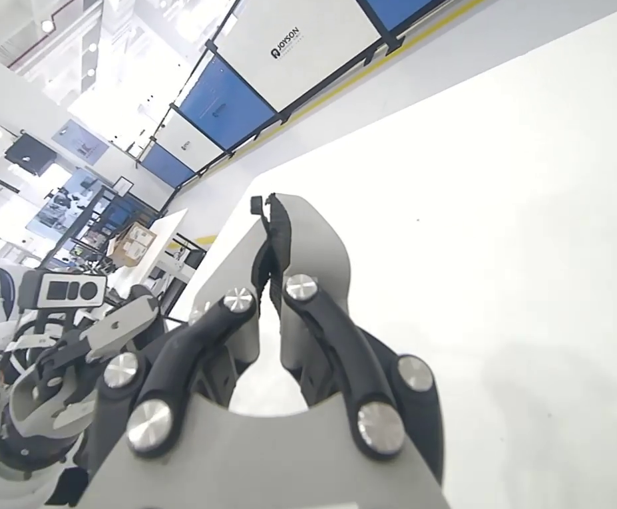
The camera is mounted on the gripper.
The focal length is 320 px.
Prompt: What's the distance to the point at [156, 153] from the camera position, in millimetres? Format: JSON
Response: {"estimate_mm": 4478}

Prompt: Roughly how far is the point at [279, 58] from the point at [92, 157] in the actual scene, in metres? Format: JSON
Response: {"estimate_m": 3.525}

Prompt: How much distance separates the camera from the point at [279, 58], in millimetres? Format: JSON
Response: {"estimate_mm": 2533}

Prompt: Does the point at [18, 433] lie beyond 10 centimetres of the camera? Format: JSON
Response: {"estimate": true}

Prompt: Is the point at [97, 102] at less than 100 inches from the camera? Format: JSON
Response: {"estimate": false}

